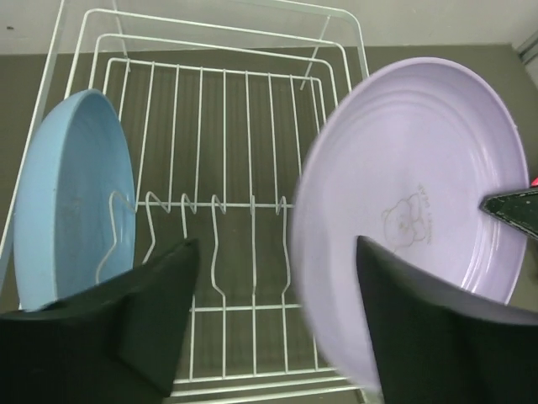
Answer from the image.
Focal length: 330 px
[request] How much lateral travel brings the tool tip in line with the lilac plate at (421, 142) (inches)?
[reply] right 3.8 inches
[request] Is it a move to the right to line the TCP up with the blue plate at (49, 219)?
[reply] no
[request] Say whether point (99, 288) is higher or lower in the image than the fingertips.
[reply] lower
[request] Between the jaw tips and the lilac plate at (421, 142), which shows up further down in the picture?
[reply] the jaw tips
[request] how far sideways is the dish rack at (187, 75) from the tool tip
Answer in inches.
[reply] left 4.6 inches
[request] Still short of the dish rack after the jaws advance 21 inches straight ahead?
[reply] no
